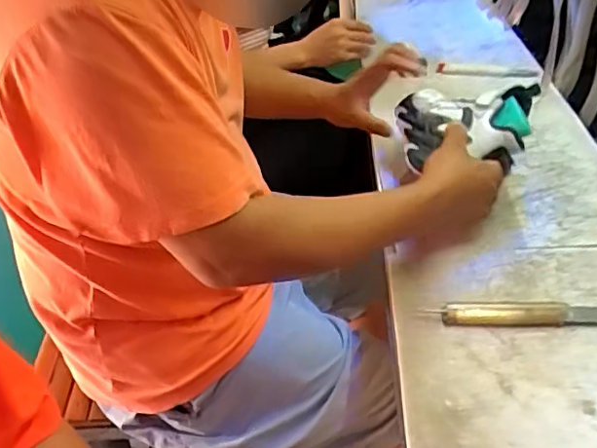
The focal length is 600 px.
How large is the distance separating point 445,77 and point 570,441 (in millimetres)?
762

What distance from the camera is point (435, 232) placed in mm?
675

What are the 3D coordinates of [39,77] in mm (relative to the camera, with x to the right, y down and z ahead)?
(-213, -120, 481)

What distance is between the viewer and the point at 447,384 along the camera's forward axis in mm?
560

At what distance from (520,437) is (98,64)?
0.46 meters

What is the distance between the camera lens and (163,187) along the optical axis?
0.51 m

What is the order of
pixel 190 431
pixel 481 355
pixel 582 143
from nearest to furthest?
pixel 481 355
pixel 190 431
pixel 582 143

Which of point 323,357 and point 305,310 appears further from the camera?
point 305,310

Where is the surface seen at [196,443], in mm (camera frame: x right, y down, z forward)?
(-135, 291, 787)

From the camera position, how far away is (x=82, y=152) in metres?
0.51

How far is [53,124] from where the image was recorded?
50.1cm

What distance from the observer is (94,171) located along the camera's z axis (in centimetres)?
51.0

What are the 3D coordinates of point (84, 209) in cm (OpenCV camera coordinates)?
(-19.2, -1.3, 52.9)

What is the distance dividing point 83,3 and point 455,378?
0.45 meters

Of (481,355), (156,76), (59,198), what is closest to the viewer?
(156,76)

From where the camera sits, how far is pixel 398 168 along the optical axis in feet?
3.08

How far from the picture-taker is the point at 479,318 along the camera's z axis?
2.029ft

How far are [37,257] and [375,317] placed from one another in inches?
25.63

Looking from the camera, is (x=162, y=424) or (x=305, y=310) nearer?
(x=162, y=424)

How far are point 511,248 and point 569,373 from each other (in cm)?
17.6

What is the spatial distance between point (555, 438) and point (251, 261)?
29.8 centimetres

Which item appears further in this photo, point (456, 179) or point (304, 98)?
point (304, 98)

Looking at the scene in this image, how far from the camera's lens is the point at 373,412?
0.85 meters
